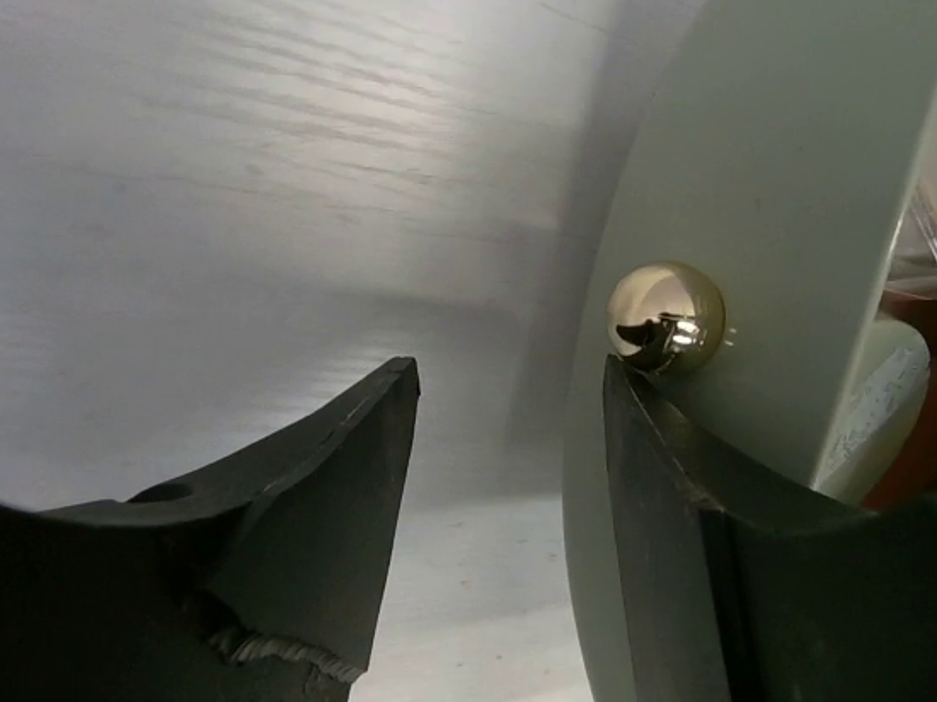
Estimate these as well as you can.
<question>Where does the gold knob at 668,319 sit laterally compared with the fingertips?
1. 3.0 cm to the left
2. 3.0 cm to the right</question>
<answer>2</answer>
